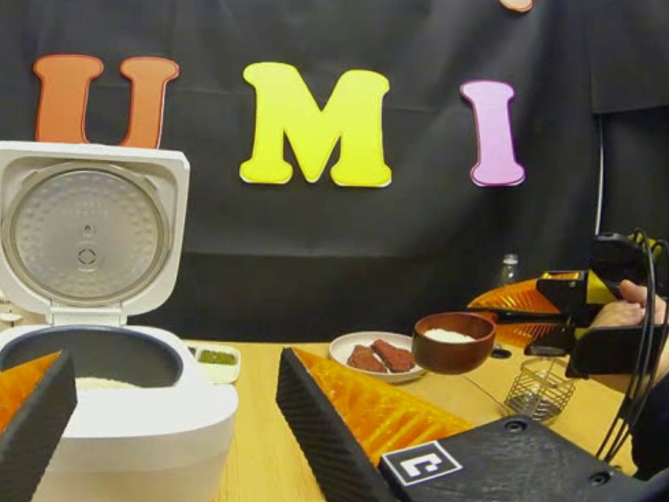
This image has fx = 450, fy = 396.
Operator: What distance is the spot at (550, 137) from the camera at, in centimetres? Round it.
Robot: The depth is 99 cm.
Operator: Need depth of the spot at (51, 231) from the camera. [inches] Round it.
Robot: Its depth is about 16 in.
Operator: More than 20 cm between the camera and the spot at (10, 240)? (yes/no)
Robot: Yes.
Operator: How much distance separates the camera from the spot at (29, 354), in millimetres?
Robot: Looks like 382 mm.
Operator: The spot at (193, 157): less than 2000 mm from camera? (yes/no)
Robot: Yes.
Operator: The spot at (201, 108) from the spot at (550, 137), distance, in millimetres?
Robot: About 859 mm apart.
